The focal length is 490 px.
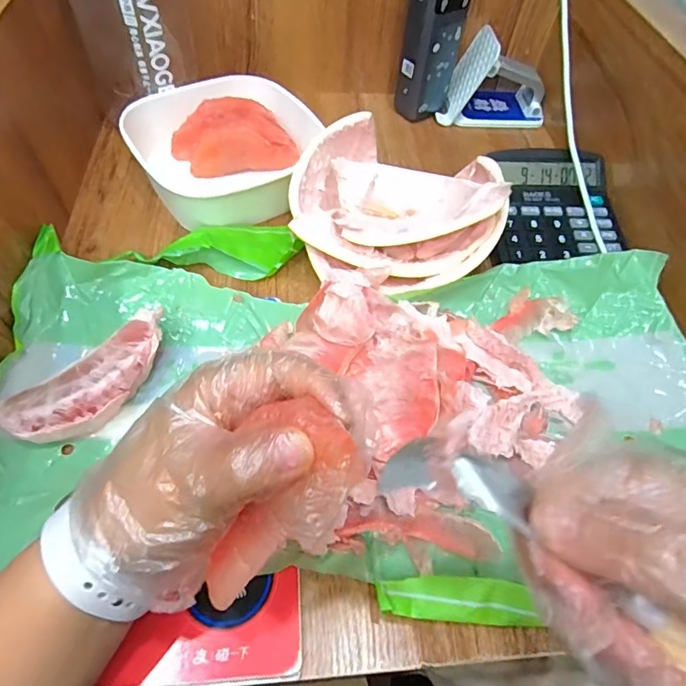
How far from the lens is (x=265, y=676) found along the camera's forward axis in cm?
25.3

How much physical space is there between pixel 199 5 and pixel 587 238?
0.46 m

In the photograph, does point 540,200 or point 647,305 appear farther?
point 540,200

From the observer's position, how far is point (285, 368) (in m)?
0.18

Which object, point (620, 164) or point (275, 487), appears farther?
point (620, 164)

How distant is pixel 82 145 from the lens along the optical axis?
1.595 ft

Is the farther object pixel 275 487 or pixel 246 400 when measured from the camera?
pixel 246 400

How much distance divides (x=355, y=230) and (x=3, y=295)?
0.25 m

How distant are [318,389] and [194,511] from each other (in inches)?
2.37

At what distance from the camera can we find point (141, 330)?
0.34 m

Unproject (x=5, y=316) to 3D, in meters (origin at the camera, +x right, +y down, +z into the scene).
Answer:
(-0.232, -0.018, 0.337)

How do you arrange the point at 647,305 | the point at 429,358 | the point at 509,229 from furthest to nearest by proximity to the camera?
1. the point at 509,229
2. the point at 647,305
3. the point at 429,358

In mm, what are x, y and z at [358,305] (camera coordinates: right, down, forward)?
(11, -26, 346)

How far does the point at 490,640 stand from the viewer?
10.57 inches

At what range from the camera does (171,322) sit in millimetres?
378

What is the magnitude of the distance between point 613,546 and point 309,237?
0.29 meters

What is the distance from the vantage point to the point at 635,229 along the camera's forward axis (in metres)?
0.43

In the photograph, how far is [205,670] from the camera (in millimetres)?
252

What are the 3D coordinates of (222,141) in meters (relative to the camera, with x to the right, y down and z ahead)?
(-0.112, -0.188, 0.455)

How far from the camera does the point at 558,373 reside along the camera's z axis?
372 millimetres

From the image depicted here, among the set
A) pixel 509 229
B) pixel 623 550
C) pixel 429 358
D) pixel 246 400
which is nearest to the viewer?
pixel 623 550

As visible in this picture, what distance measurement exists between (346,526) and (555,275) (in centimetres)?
25.3

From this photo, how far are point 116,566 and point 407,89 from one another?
1.785 ft
